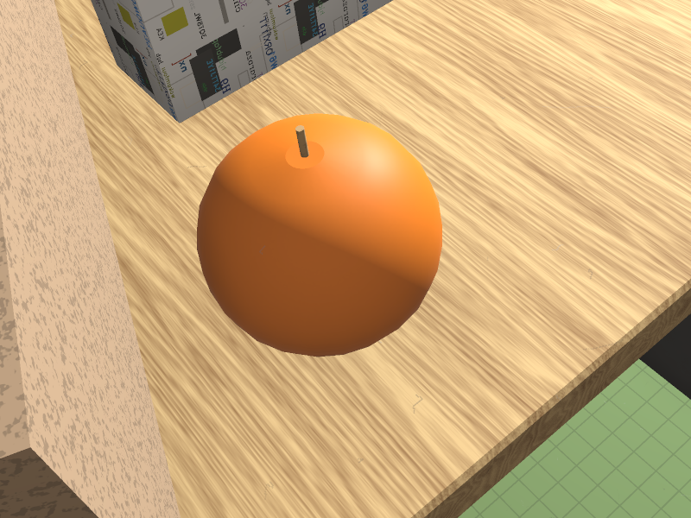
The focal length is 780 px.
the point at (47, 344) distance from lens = 15.5 cm.
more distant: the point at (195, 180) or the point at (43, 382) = The point at (195, 180).
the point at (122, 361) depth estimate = 23.3 cm.
